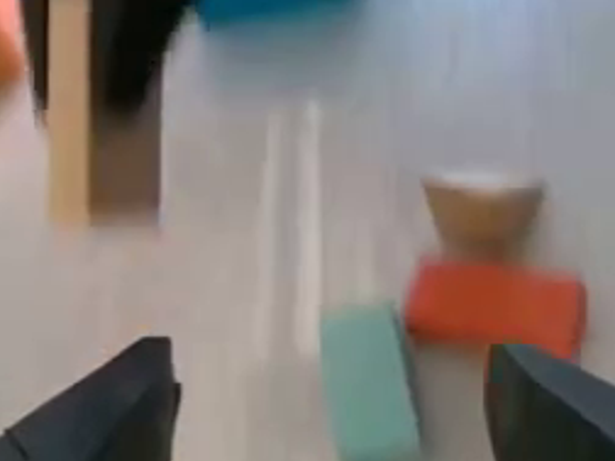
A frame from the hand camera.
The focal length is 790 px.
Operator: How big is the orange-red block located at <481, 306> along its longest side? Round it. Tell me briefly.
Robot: About 6 cm.
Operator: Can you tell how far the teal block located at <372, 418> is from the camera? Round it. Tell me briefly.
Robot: The camera is 27 cm from the teal block located at <372, 418>.
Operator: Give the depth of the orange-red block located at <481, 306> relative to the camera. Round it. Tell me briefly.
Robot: It's 29 cm away.
